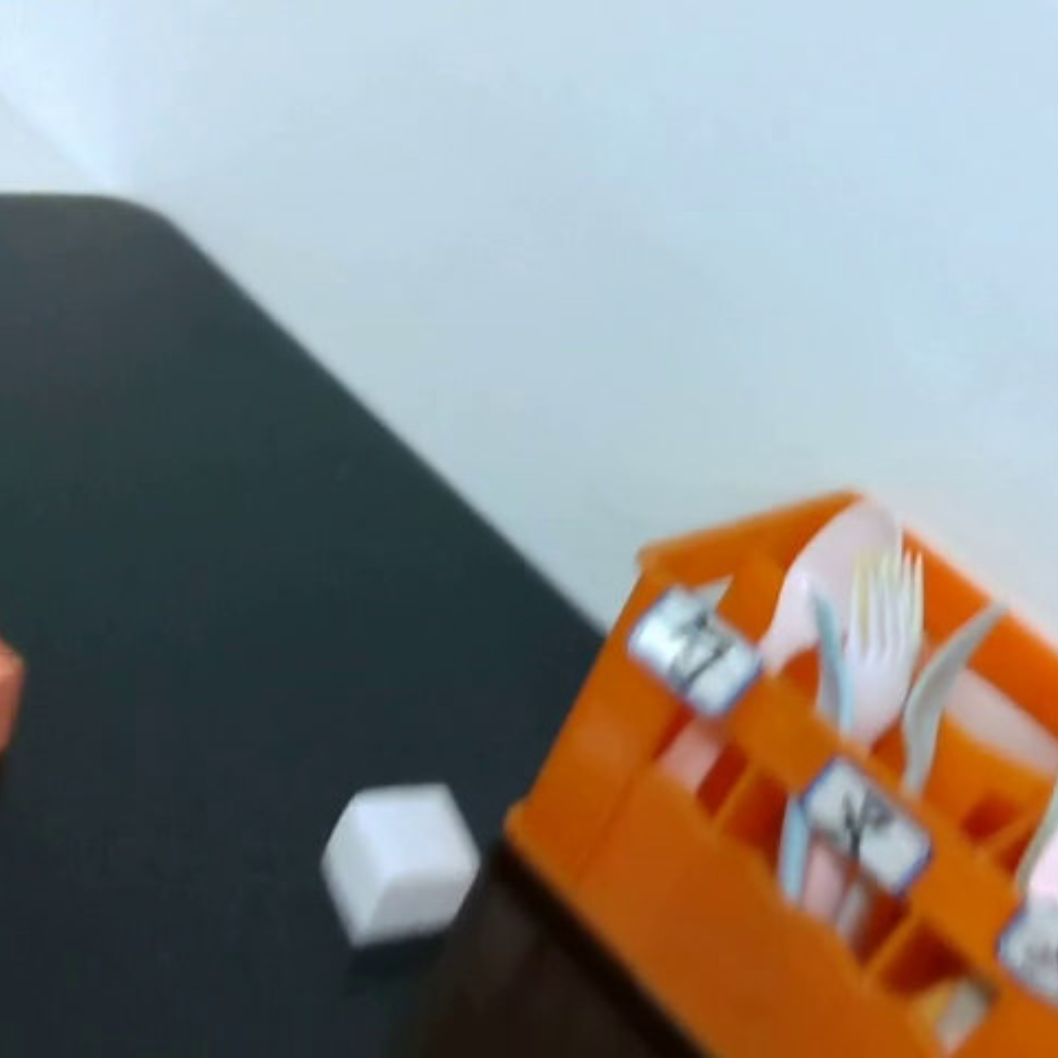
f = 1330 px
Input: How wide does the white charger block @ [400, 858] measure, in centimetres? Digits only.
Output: 4.8
